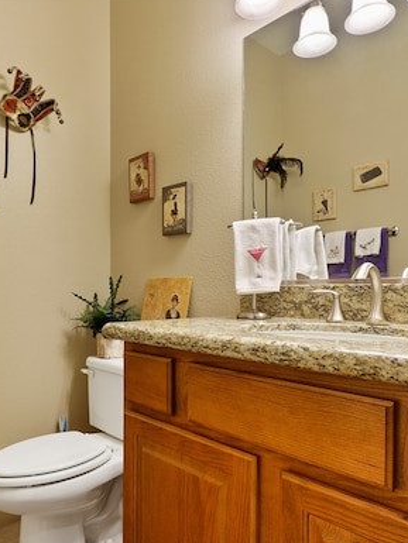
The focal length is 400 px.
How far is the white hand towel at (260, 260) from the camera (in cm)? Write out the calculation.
Edge pixels: (256, 218), (260, 294)
Actual size ≈ 24.4 cm
Apparent size = √((260 - 256)² + (294 - 218)²) = 76 px
Depth = focal length × actual size / apparent size = 400 × 24.4 / 76 = 128.4 cm
